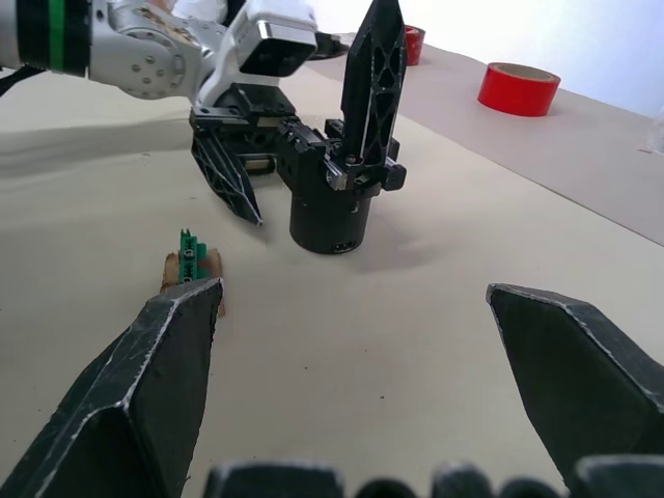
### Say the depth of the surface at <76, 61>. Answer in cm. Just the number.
26.8

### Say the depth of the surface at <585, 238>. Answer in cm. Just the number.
28.8

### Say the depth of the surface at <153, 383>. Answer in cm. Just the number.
6.3

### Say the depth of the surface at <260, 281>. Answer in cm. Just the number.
22.0

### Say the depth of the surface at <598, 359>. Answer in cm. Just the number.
6.6

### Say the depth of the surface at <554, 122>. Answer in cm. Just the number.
51.1

